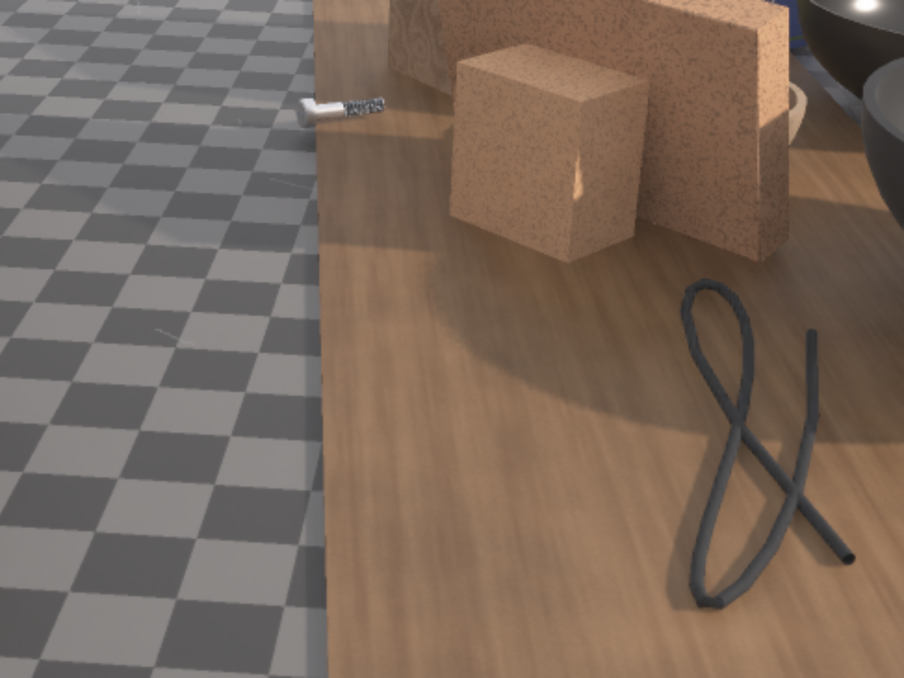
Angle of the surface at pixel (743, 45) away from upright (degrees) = 15
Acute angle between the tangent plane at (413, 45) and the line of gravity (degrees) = 0
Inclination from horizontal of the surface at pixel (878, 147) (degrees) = 80
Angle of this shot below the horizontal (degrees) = 27
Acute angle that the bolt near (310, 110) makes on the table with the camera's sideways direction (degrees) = 26
